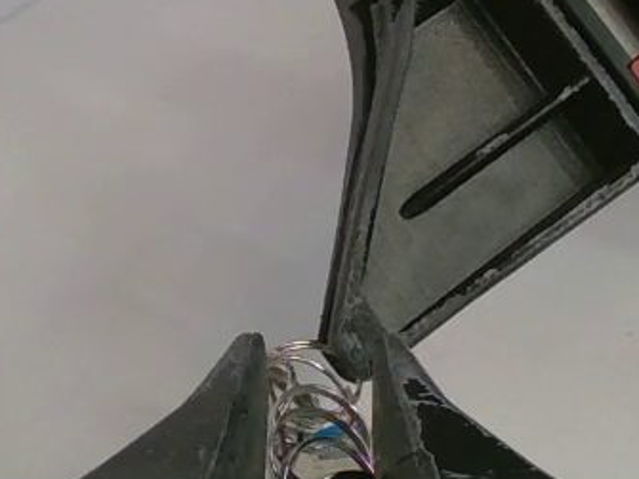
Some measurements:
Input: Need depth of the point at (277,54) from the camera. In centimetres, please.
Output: 59.4 centimetres
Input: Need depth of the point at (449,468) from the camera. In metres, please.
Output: 0.086 metres
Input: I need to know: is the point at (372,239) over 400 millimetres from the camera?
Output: No
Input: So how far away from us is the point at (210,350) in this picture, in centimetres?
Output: 41.0 centimetres
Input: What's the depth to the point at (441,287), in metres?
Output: 0.175 metres
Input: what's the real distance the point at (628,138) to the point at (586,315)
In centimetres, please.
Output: 23.6 centimetres
